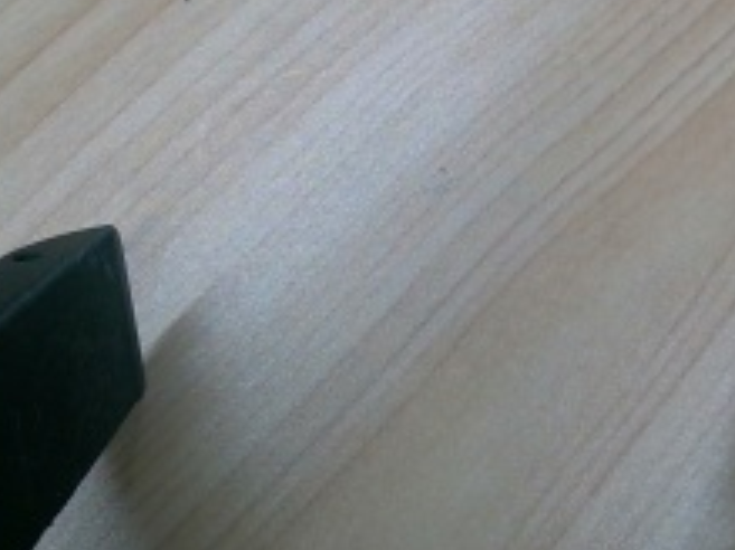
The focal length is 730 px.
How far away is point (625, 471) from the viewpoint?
0.088m

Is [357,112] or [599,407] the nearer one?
[599,407]

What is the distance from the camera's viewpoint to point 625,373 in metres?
0.092

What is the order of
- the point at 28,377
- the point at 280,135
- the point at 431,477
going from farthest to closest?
the point at 280,135, the point at 431,477, the point at 28,377

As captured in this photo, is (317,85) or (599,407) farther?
(317,85)

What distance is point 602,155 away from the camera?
0.105 m

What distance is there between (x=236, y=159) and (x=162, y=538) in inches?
2.07

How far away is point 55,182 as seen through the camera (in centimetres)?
11.0

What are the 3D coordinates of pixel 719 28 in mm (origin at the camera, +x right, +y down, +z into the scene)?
(57, -40, 112)

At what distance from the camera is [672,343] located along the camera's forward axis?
9.3 cm

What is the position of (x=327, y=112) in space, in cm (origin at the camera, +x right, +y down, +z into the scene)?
(-0.6, -2.5, 11.1)

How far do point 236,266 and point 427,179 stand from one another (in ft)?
0.098

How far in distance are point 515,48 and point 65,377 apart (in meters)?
0.080

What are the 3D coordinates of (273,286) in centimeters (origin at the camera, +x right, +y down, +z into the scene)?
(-1.2, 0.2, 10.1)

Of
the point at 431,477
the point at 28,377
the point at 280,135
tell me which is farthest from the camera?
the point at 280,135

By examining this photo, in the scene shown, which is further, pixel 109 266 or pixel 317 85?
pixel 317 85

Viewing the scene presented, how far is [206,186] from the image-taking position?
0.108m

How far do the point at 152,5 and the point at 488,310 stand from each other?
0.075 m

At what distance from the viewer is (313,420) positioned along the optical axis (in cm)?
9.4

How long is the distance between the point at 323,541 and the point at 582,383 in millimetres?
38

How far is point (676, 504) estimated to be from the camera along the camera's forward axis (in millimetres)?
85

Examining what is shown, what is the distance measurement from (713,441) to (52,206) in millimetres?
96

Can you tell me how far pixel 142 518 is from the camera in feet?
0.299
